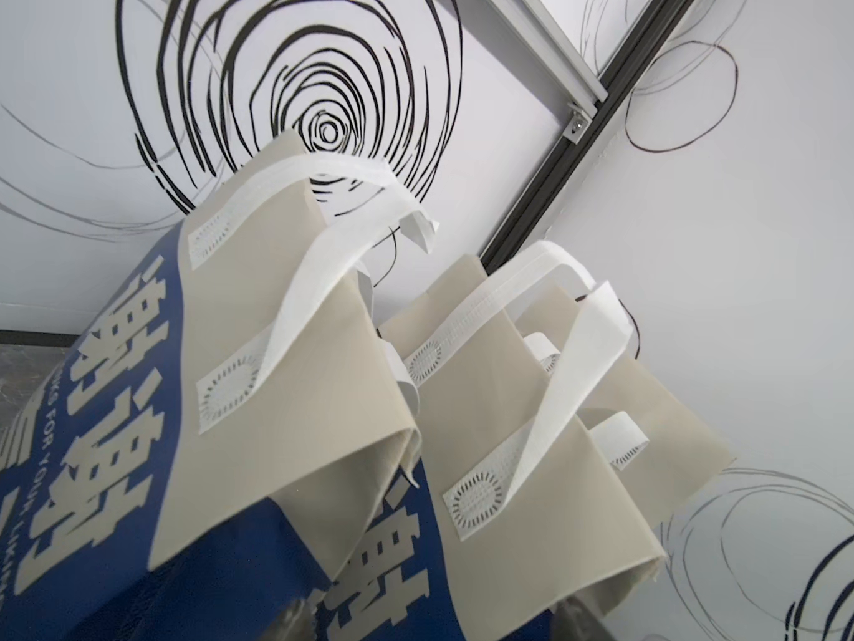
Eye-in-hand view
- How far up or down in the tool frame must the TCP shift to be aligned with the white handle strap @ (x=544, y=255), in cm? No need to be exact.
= 4 up
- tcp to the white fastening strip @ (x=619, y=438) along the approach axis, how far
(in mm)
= 187
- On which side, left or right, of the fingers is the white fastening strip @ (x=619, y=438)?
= right
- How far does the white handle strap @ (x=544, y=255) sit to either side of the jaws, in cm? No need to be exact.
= 6 right
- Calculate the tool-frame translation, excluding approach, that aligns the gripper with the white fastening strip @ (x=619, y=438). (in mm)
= 136 right and 83 down
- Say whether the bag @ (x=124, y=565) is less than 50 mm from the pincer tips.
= no
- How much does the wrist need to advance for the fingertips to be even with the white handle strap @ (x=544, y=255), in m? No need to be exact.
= 0.17
